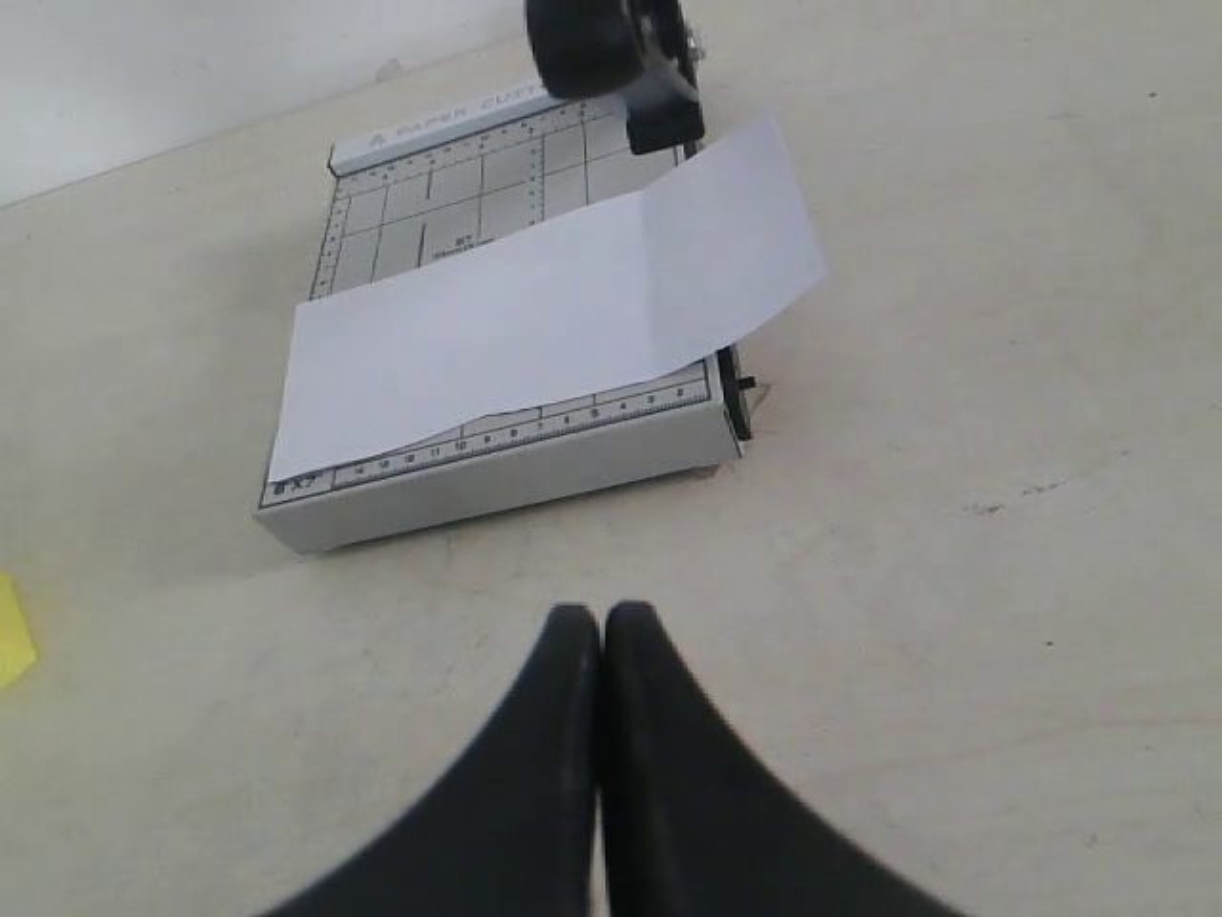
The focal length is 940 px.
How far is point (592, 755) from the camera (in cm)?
9.1
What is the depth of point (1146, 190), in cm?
35.0
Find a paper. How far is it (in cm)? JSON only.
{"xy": [621, 291], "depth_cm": 35.4}
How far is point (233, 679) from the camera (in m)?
0.351
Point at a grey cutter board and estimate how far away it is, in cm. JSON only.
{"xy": [417, 201], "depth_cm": 43.8}
